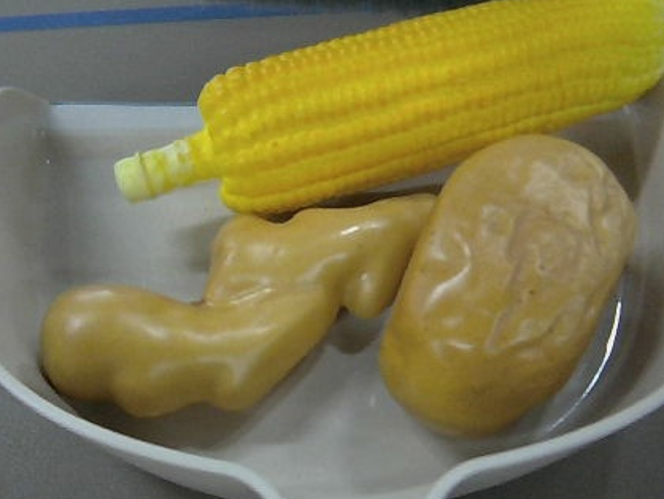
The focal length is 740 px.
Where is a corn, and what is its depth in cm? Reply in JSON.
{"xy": [351, 113], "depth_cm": 22.2}
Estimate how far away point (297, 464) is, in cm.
21.6
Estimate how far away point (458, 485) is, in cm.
15.1
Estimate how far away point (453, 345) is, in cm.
18.2
